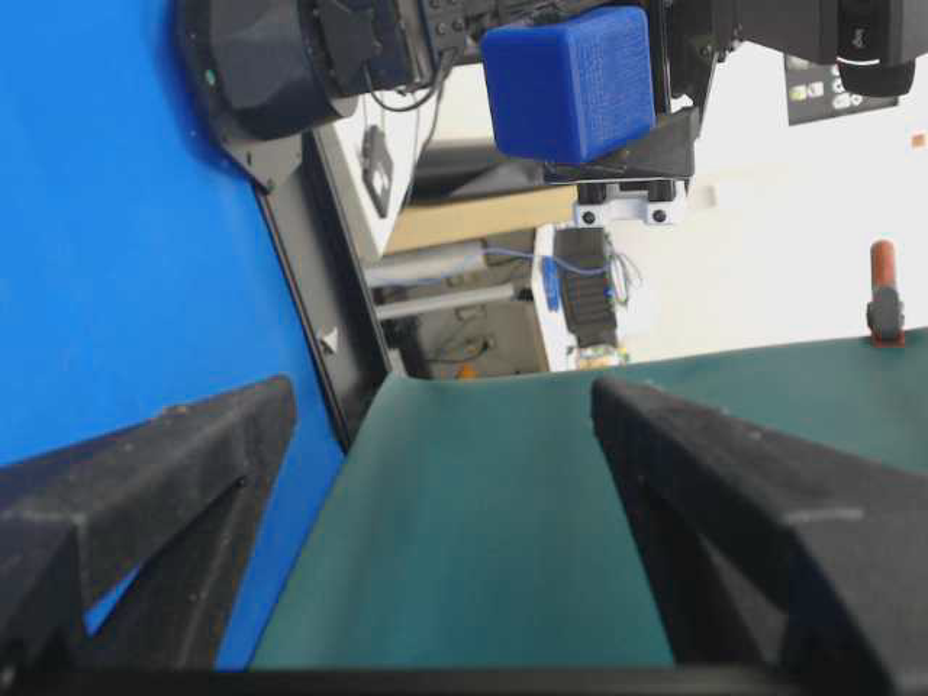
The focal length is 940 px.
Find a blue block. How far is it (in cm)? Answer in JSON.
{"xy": [569, 80], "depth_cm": 28.4}
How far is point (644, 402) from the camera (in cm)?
13.5
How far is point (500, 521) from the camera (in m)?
0.779
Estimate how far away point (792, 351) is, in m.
0.902
